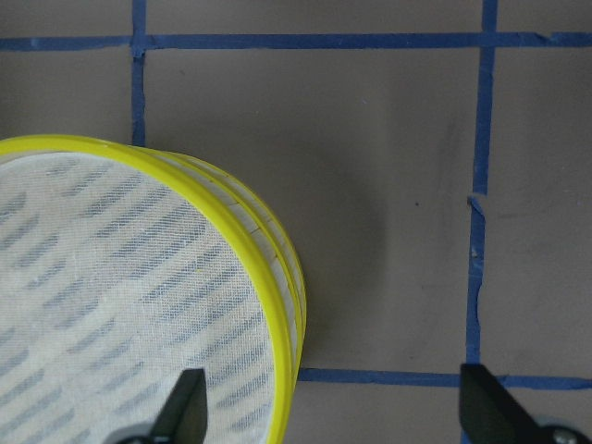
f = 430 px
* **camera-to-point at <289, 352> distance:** 18.9 centimeters
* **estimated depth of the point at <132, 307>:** 23.1 centimeters
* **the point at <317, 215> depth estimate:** 30.7 centimeters
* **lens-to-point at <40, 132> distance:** 31.4 centimeters
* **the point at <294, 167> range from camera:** 30.5 centimeters
